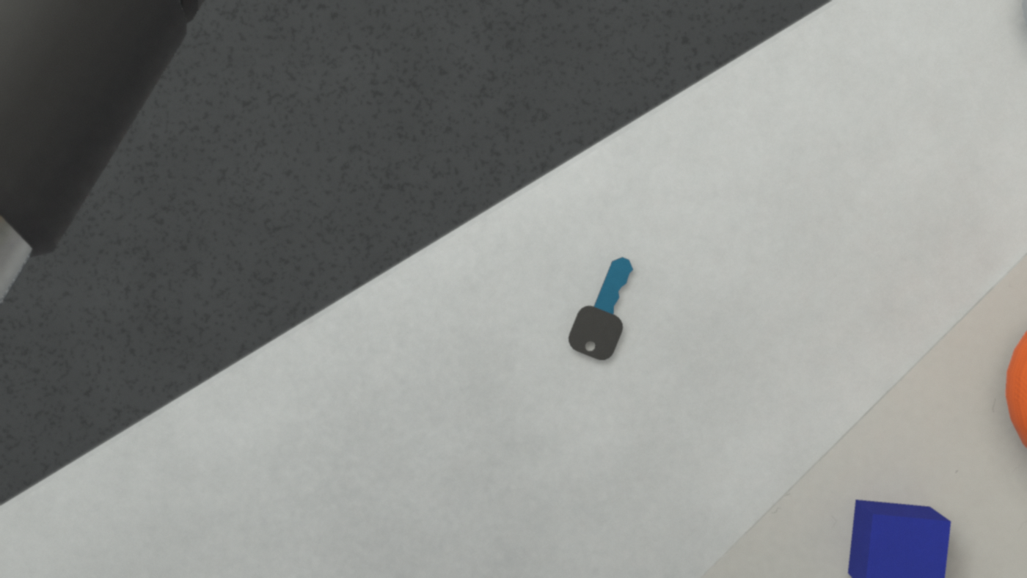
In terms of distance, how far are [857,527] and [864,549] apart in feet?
0.048

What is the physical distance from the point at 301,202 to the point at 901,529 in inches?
31.70

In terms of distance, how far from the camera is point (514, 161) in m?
1.293

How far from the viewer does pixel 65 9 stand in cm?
23.5

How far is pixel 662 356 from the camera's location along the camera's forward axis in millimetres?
602

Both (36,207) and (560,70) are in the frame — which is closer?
(36,207)

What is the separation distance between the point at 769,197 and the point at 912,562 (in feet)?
0.481

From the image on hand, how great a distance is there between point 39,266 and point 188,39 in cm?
22.7

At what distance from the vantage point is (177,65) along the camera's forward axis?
1289 mm

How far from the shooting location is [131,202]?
129.4 cm

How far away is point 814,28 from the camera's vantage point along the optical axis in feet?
1.954

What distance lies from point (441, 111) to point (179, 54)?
222mm

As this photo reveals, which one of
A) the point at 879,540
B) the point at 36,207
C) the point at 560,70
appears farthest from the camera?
the point at 560,70

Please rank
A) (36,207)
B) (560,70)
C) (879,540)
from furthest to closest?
(560,70) > (879,540) > (36,207)

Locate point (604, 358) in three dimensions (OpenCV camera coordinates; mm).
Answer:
(35, 27, 598)

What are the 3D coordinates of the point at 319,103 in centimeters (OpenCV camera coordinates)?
(-16.1, -15.4, 129.0)

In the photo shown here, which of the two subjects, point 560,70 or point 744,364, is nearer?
point 744,364

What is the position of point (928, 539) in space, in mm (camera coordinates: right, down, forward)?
(153, 92, 574)

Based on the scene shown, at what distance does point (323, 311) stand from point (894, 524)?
23.0 centimetres

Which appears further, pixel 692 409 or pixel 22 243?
pixel 692 409

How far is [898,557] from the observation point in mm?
574

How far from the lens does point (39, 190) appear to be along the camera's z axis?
0.240 m

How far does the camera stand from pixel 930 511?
0.590 meters
